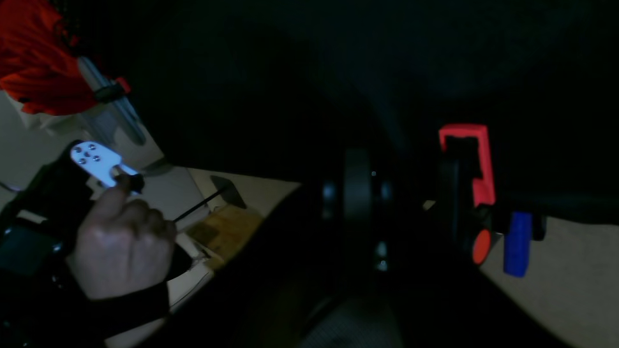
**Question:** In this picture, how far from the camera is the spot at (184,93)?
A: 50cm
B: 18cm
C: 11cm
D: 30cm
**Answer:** A: 50cm

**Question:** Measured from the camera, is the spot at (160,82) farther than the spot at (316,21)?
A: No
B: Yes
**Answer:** B: Yes

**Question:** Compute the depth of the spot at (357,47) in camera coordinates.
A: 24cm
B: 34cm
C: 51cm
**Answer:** A: 24cm

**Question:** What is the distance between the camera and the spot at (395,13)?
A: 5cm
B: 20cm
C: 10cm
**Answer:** B: 20cm

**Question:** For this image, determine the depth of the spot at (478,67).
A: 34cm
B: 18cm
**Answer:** B: 18cm

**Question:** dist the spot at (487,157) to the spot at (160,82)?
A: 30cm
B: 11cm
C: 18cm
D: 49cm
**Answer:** D: 49cm

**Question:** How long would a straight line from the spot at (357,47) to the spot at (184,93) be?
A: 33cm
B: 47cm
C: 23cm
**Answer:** A: 33cm

